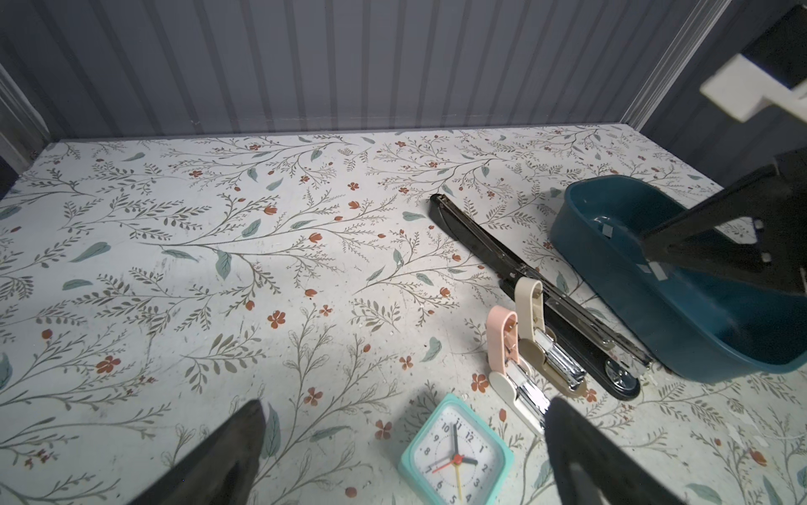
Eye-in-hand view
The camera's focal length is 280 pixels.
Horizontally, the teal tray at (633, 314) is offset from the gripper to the right.
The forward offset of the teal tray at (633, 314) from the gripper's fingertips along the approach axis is 7.0 inches.
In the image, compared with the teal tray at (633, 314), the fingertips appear lower.
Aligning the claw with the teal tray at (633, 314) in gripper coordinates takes 9.8 inches to the right and 4.1 inches down.
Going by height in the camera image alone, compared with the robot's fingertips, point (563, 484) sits lower.
